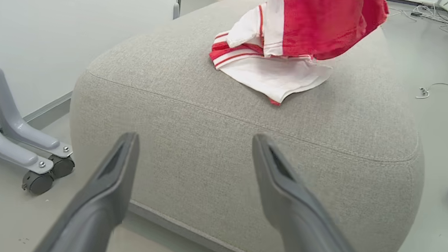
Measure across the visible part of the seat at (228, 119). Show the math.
Actual size ≈ 51.0 cm
Endpoints: (82, 71), (423, 185)
Apparent size = √((423 - 82)² + (185 - 71)²) = 360 px
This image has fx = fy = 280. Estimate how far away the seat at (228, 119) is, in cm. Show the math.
Depth = focal length × actual size / apparent size = 280 × 51.0 / 360 = 39.7 cm
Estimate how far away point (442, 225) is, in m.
0.66
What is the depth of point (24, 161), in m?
0.64
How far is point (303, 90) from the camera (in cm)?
38.4
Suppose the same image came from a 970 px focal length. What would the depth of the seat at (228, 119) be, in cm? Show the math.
Depth = focal length × actual size / apparent size = 970 × 51.0 / 360 = 137.4 cm
